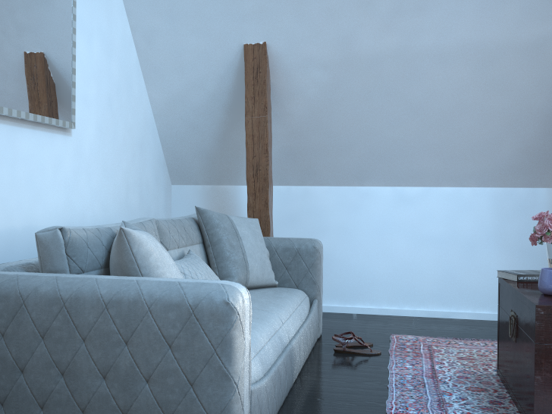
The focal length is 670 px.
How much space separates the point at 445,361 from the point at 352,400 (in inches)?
36.3

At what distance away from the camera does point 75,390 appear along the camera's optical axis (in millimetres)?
2017

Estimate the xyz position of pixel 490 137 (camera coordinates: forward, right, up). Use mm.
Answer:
(4611, 1445, 468)

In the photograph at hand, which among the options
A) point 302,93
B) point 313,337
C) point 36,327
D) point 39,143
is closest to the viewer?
point 36,327

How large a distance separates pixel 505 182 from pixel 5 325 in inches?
148

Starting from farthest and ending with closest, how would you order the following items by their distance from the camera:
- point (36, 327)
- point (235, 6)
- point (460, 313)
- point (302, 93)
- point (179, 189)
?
point (179, 189) → point (460, 313) → point (302, 93) → point (235, 6) → point (36, 327)

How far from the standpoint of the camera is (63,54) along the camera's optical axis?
3450 millimetres

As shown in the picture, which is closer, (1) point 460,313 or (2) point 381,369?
(2) point 381,369

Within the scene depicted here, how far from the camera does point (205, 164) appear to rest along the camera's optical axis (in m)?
5.12

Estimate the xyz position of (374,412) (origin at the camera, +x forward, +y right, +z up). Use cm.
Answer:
(278, 40, -84)

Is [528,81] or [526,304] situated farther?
[528,81]

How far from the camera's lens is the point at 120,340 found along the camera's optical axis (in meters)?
1.99

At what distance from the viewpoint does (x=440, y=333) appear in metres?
4.40

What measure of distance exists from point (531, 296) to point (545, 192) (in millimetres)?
2310

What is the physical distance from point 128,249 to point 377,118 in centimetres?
277

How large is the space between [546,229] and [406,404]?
1021 millimetres

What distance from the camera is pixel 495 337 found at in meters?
4.32

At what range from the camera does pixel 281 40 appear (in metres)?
4.33

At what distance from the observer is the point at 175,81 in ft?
15.2

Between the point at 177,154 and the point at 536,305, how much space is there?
3.17 m

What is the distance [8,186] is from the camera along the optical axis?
3.03 meters

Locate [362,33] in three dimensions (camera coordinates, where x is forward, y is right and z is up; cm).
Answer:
(423, 54, 108)

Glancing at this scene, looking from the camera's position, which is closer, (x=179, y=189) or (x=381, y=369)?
(x=381, y=369)
